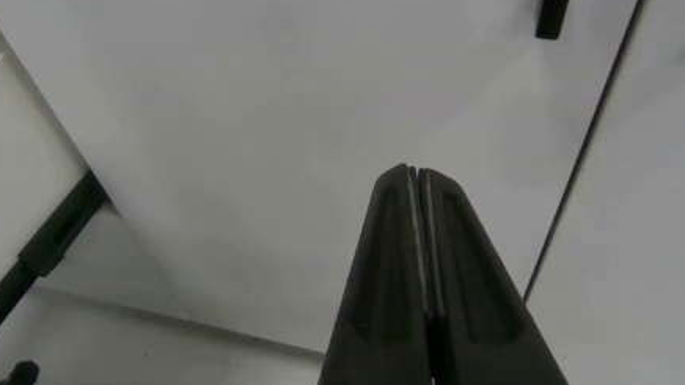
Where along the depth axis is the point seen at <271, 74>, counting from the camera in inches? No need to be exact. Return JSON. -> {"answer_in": 12}
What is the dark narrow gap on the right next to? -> It runs between two pale flat panels.
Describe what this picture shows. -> A gripper with two dark, tapered fingers held together points at large pale panels, with a black rod-like object at the left edge and a small black piece near the top.
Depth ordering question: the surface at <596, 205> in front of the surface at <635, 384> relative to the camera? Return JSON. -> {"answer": true}
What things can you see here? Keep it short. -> Dark gripper fingers, pale flat panels, black bar-like parts
